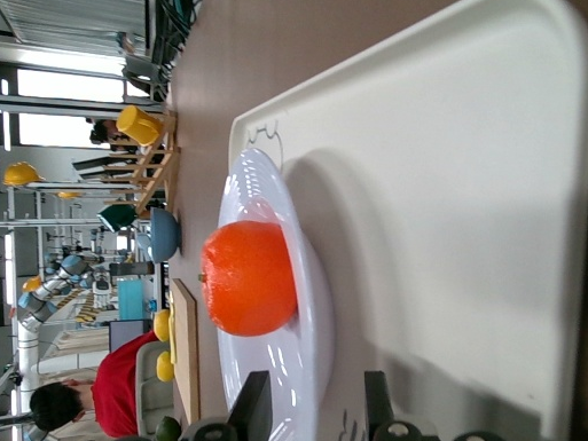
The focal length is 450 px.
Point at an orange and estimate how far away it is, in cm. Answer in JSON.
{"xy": [249, 293], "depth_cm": 26.4}
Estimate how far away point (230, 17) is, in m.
0.498
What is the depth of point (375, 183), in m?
0.209
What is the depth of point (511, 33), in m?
0.130
